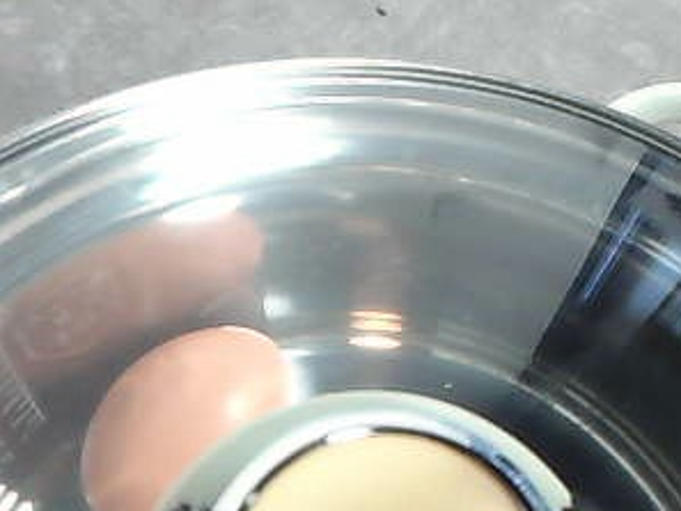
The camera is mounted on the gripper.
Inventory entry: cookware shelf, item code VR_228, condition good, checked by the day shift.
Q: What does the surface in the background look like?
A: It is a mottled grey surface.
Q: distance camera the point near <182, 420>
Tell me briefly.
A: Depth: 22.0 cm.
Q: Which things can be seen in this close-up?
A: A shiny, curved clear glass piece like a lid, a pale round knob-like part with a silvery ring, and a smooth orange-brown rounded shape.
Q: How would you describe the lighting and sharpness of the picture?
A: Bright glare with strong reflections, slightly blurry
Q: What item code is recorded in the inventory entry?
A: VR_228
